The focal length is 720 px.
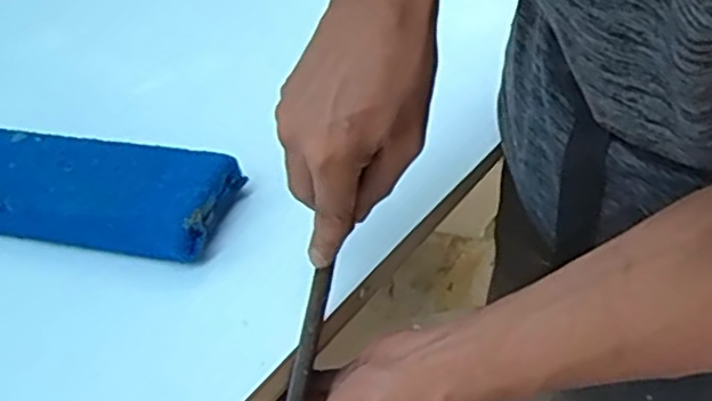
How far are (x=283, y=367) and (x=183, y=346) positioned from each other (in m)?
0.067

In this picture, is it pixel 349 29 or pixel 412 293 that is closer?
pixel 349 29

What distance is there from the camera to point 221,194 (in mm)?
535

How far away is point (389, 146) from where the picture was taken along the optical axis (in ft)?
1.283

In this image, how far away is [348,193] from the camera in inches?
15.47

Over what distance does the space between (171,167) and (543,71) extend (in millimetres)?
278

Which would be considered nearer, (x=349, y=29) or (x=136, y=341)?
(x=349, y=29)

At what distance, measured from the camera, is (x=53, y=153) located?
54.9cm

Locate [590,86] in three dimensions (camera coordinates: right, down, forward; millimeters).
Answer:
(105, -51, 319)

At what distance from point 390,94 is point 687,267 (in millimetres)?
162

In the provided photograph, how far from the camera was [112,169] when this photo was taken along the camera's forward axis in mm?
536

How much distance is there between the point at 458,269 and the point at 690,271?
0.596 meters

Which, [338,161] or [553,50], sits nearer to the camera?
[338,161]

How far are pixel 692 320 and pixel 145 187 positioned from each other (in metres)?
0.371

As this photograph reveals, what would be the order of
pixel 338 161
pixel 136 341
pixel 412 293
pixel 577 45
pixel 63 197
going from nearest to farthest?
1. pixel 577 45
2. pixel 338 161
3. pixel 136 341
4. pixel 63 197
5. pixel 412 293

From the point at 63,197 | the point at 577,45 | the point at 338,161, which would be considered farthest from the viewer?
the point at 63,197

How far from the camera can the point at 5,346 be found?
1.509ft

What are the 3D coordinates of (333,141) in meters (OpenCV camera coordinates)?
(-0.011, -0.030, 0.366)

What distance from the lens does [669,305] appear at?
32.2 cm

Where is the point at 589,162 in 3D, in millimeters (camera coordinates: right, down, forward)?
(139, -22, 427)

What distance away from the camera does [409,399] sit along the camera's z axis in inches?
16.28

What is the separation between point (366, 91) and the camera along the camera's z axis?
366 mm

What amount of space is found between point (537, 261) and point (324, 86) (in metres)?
0.356
